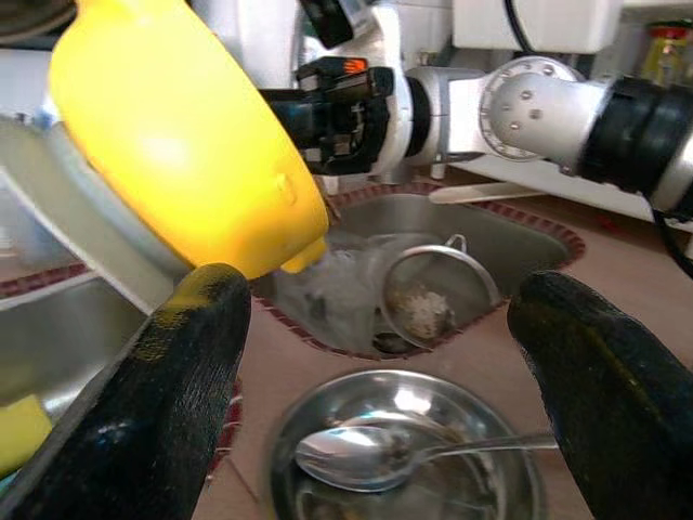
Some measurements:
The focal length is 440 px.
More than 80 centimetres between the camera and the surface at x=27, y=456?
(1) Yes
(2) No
(2) No
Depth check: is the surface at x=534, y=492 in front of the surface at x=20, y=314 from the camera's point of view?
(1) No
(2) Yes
(2) Yes
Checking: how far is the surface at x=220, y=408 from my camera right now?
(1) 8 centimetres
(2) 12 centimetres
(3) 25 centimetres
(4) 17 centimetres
(1) 8 centimetres
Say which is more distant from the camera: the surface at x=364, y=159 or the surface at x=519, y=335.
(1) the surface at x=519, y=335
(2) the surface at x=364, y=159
(2) the surface at x=364, y=159
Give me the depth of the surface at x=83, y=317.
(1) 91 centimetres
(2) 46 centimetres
(2) 46 centimetres
